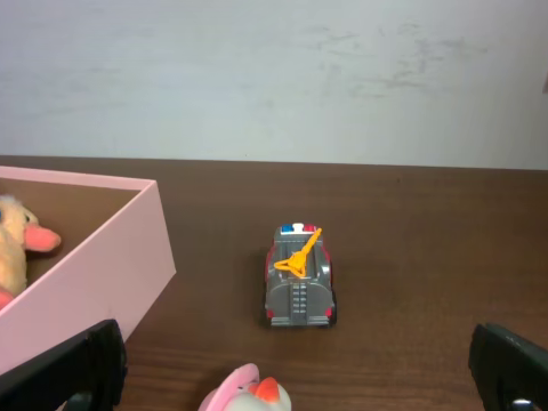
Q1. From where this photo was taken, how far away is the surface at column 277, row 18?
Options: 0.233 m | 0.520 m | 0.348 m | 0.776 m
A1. 0.520 m

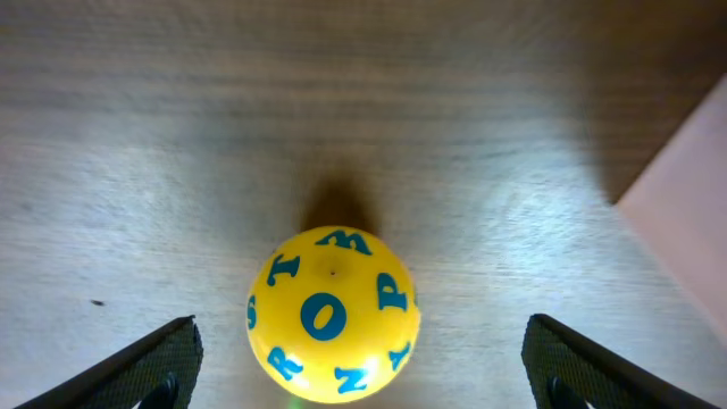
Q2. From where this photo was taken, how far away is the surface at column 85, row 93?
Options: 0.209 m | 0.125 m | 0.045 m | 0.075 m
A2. 0.125 m

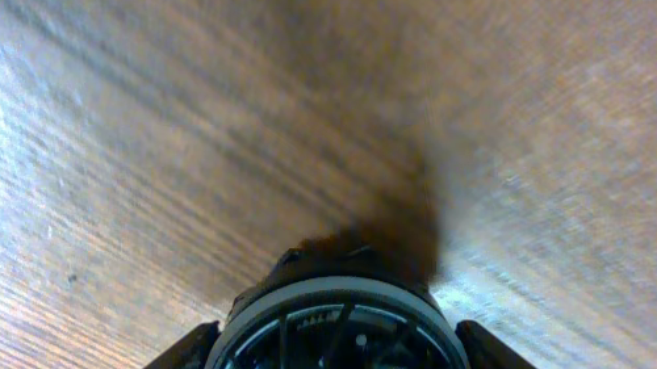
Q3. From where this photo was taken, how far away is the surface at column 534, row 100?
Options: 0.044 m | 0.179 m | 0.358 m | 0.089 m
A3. 0.089 m

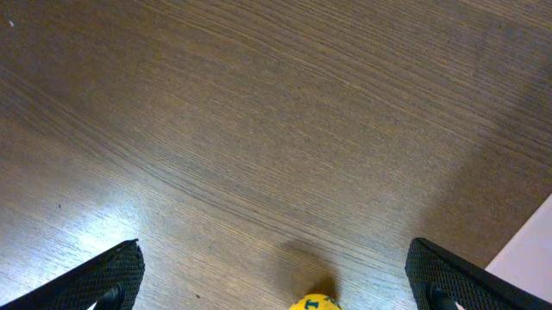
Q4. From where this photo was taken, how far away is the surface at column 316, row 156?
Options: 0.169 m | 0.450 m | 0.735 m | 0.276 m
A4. 0.276 m

